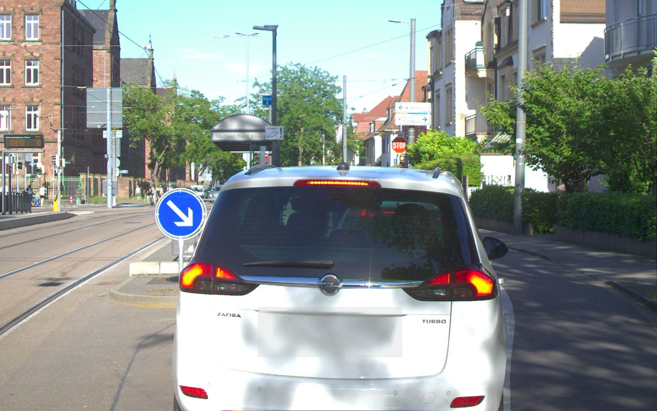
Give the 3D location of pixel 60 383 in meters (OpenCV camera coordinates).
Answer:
(-2.04, 1.39, 8.98)

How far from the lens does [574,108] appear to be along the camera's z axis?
30018 mm

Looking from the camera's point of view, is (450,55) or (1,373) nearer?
(1,373)

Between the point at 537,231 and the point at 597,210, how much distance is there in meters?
6.55

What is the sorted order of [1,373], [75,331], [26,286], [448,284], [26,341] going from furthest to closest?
1. [26,286]
2. [75,331]
3. [26,341]
4. [1,373]
5. [448,284]

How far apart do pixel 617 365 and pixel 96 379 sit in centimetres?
467

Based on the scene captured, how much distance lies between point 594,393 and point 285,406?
404 centimetres

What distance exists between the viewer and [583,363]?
10563mm

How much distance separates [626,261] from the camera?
23701mm

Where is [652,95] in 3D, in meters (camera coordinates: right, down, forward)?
(7.95, -2.56, 28.63)

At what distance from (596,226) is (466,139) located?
31.5 meters

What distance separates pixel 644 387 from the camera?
9411 millimetres

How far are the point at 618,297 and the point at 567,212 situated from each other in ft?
57.0

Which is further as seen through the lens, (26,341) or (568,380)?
(26,341)

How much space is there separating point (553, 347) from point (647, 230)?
44.6 feet

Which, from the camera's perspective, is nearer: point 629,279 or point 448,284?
point 448,284

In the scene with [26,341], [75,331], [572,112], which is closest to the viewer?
[26,341]

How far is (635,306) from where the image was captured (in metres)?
15.6

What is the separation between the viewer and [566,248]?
90.0ft

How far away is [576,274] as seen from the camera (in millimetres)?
21006

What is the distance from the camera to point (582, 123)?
99.5 ft

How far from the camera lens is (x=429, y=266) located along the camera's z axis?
5.87 metres

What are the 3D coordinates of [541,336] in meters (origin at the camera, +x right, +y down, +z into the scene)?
(2.27, 1.41, 12.34)
